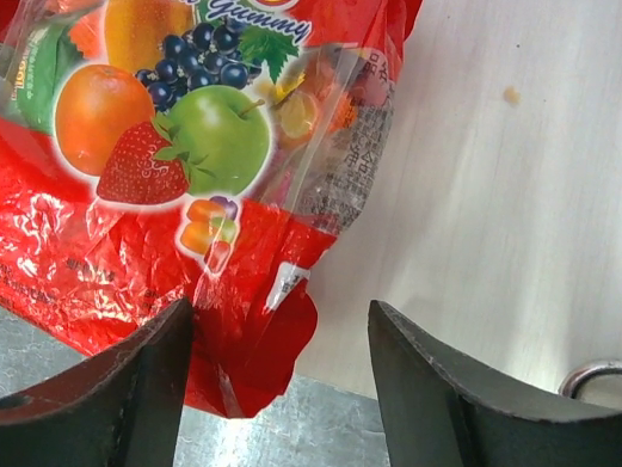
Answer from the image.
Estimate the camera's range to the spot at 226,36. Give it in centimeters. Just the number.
14.4
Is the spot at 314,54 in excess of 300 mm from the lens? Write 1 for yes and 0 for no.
0
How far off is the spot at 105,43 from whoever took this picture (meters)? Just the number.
0.146
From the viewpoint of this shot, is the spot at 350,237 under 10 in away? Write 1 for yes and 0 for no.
1
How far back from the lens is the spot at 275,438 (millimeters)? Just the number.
235
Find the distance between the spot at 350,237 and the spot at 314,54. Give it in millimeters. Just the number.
69
